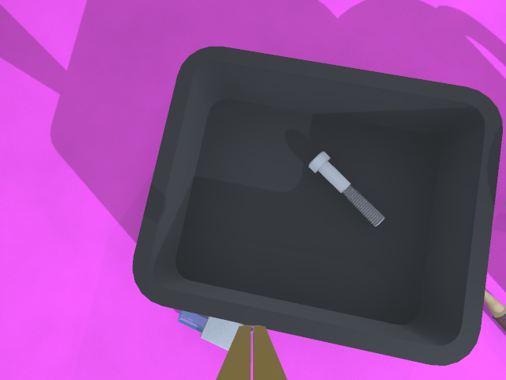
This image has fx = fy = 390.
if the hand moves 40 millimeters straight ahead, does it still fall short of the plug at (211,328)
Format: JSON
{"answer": true}
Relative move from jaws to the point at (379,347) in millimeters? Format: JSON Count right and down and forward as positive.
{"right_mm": 54, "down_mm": 23, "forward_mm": 18}
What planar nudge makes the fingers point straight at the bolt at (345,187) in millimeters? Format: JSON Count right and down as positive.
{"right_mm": 51, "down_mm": -28}
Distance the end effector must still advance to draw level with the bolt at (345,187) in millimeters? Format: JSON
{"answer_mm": 87}
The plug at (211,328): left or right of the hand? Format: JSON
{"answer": "left"}
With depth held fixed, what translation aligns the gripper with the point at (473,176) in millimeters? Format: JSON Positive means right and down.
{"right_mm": 103, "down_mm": -43}
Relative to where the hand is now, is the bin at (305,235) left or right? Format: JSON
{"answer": "right"}
